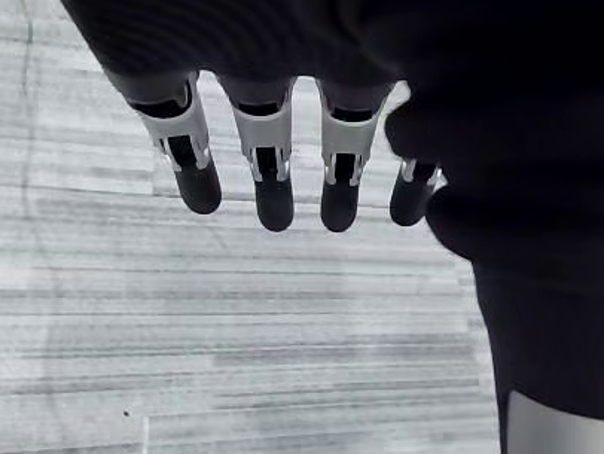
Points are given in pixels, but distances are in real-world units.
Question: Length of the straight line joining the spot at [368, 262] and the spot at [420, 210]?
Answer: 19.8 inches.

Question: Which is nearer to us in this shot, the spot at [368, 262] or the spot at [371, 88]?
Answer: The spot at [371, 88].

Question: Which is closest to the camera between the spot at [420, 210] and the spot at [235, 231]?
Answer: The spot at [420, 210].

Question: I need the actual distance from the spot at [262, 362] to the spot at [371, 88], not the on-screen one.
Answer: 21.5 inches.

